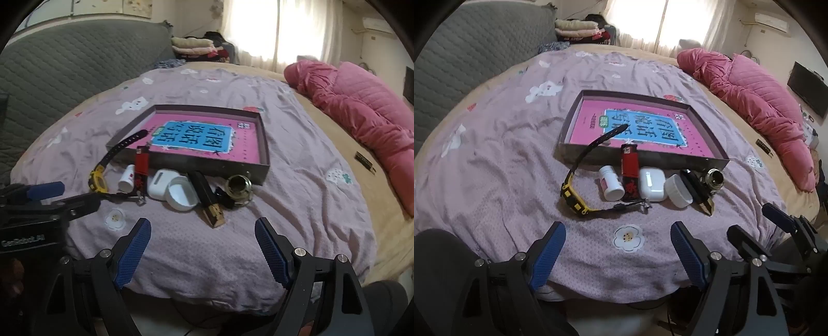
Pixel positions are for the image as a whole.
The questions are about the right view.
Need depth of the shallow rectangular cardboard box near 644,156 from the camera. 23.4 cm
The mauve bedsheet near 491,160 is less than 9 cm from camera, true? Answer yes or no. no
what depth is point 593,70 at 53.9 cm
Which one's further back, point 502,98 or point 651,93? point 651,93
How much distance separates the camera from point 649,307? 46.2 cm
In this picture, how far from the camera is point 696,107? 46.4 cm
In this picture, how far from the camera is point 612,238? 17.6 cm
